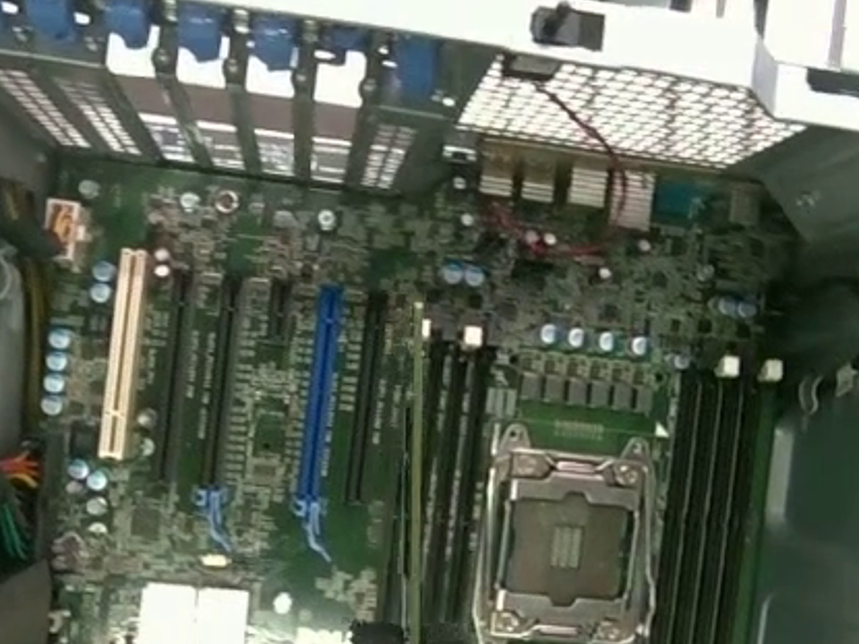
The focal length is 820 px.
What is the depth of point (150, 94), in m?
0.259
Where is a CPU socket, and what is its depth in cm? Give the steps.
Location: (568, 516)
Opposite edges: (559, 642), (573, 454)
Size in pixels = sqrt((573 - 559)**2 + (642 - 454)**2) = 189 px
Actual size ~ 8.3 cm
Distance = focal length * actual size / size in pixels = 820 * 8.3 / 189 = 36.0 cm
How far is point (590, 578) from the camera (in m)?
0.362
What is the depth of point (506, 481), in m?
0.357
